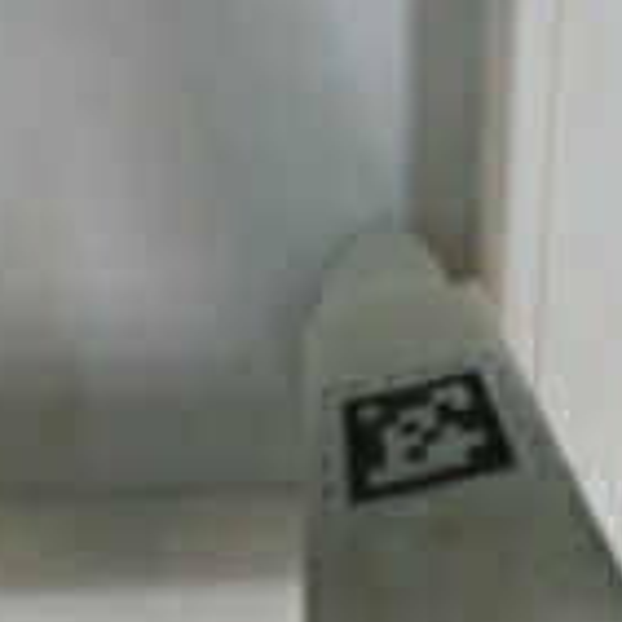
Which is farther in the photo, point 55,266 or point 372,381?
point 55,266

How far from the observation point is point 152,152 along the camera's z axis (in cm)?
15.2

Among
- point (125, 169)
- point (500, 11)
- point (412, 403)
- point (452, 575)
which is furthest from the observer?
point (125, 169)

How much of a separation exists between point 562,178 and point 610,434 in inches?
1.21

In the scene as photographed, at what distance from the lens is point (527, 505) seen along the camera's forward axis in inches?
3.09

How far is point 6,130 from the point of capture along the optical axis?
15.2 centimetres

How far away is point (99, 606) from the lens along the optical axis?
0.460 feet

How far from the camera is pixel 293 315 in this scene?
6.23 inches

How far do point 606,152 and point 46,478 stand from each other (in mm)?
127

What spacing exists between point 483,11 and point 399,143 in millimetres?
23

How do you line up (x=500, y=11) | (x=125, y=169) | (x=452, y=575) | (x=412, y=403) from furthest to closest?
(x=125, y=169) → (x=500, y=11) → (x=412, y=403) → (x=452, y=575)

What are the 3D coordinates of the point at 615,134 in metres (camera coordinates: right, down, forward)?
(0.054, -0.018, 0.124)

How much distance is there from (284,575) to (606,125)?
0.078 metres

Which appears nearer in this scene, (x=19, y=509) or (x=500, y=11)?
(x=500, y=11)

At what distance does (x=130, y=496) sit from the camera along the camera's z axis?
16.5cm

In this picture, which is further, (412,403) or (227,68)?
(227,68)

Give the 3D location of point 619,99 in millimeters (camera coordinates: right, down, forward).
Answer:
(55, -21, 123)

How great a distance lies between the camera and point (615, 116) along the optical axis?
0.124m

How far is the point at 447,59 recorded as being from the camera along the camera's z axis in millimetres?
149

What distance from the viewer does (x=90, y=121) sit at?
151 mm

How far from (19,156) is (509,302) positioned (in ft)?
0.339

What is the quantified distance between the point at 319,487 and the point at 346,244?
0.232 ft

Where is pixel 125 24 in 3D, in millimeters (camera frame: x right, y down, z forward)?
(-38, -33, 148)
